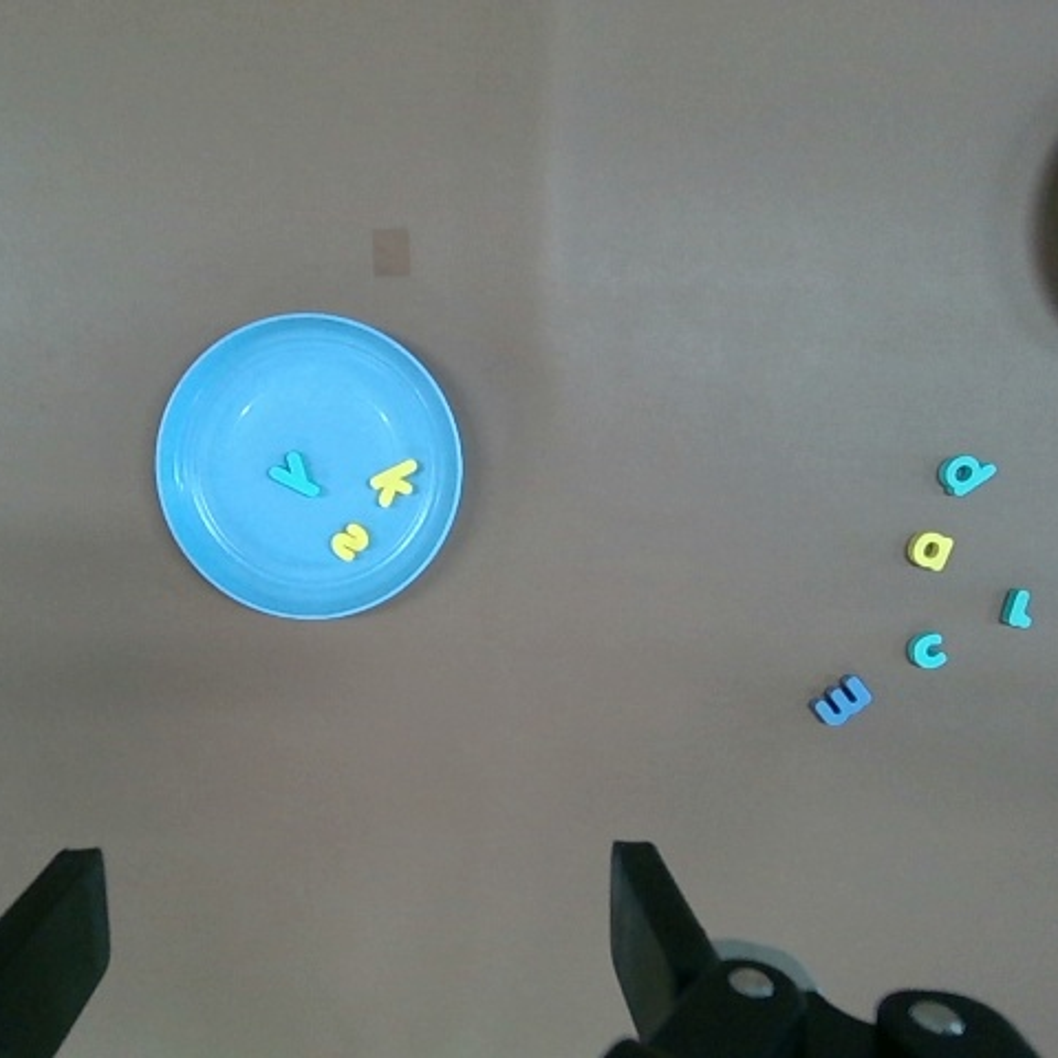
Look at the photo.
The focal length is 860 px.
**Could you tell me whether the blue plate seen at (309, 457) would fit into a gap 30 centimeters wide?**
yes

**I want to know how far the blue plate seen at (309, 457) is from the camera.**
22.3 inches

